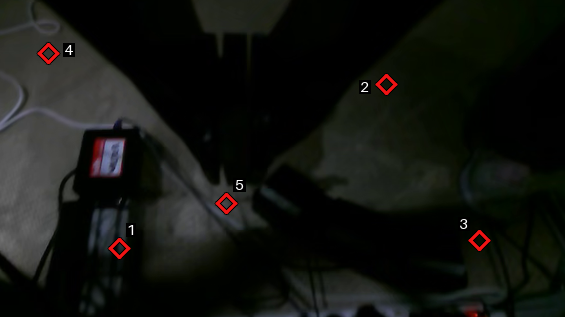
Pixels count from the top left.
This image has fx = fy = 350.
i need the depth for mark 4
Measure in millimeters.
819 millimeters

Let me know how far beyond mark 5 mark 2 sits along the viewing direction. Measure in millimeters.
220 millimeters

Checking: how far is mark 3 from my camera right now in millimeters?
656 millimeters

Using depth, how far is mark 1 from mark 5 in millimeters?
196 millimeters

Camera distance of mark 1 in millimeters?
527 millimeters

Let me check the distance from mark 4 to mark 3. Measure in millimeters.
1030 millimeters

